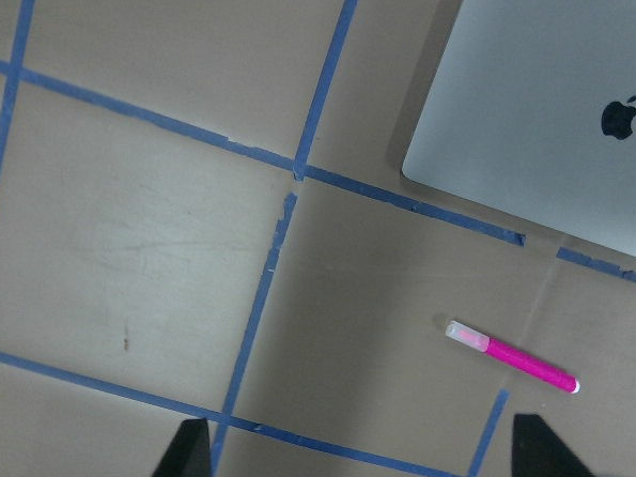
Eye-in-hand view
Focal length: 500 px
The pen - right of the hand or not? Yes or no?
Yes.
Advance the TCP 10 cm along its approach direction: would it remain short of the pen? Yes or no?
Yes.
